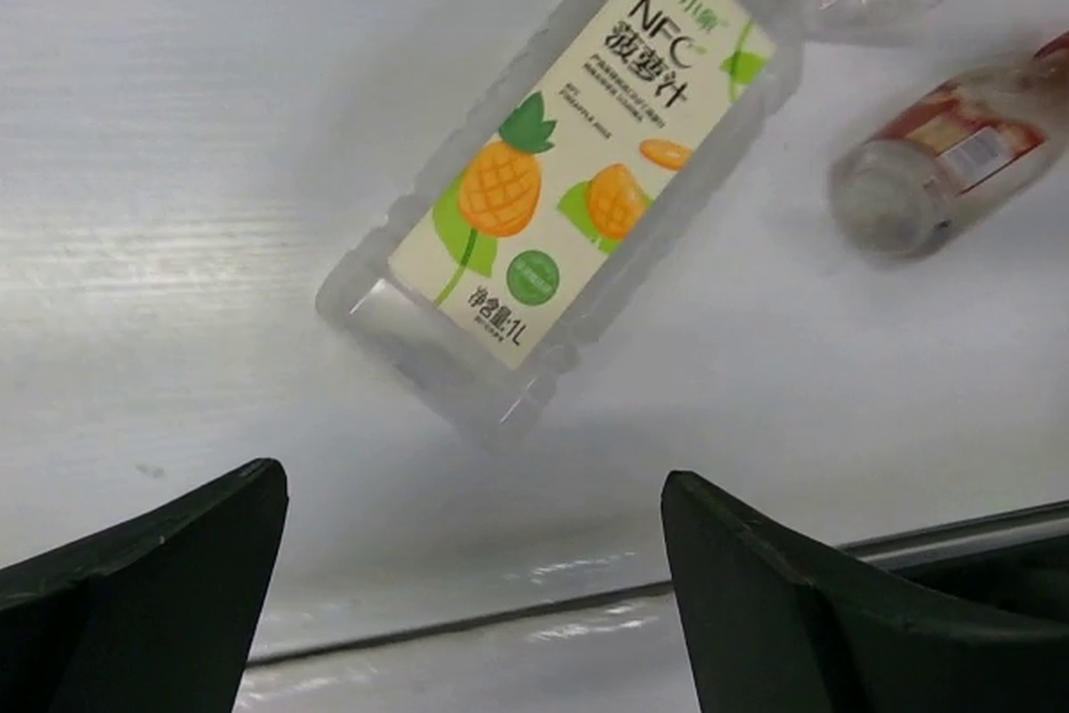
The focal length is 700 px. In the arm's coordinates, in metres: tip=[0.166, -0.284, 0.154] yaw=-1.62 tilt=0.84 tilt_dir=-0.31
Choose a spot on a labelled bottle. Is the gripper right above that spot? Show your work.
Labelled bottle: at (980, 139)
Where the gripper would land: (386, 419)
Gap right in the image ≈ 0.238 m
Gap up in the image ≈ 0.118 m
Image right, in the arm's axes = (cos(yaw), sin(yaw)) = (cos(-1.62), sin(-1.62)) = (-0.049, -0.999)
Image up, in the arm's axes = (-sin(yaw), cos(yaw)) = (0.999, -0.049)
Move = gap right × image right + gap up × image up = 0.238 × (-0.049, -0.999) + 0.118 × (0.999, -0.049) = (0.106, -0.244) m
New position = tip + move = (0.166, -0.284) + (0.106, -0.244) = (0.272, -0.528) m
Distance to move = √(0.106² + (-0.244)²) = 0.266 m
Lined up (within 0.02 m)? 0.266 ≥ 0.02, so no
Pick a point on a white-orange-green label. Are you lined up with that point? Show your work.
White-orange-green label: at (517, 237)
Where the gripper would land: (386, 419)
Gap right in the image ≈ 0.030 m
Gap up in the image ≈ 0.063 m
Image right, in the arm's axes = (cos(yaw), sin(yaw)) = (cos(-1.62), sin(-1.62)) = (-0.049, -0.999)
Image up, in the arm's axes = (-sin(yaw), cos(yaw)) = (0.999, -0.049)
Move = gap right × image right + gap up × image up = 0.030 × (-0.049, -0.999) + 0.063 × (0.999, -0.049) = (0.061, -0.033) m
New position = tip + move = (0.166, -0.284) + (0.061, -0.033) = (0.227, -0.317) m
Distance to move = √(0.061² + (-0.033)²) = 0.069 m
Lined up (within 0.02 m)? 0.069 ≥ 0.02, so no
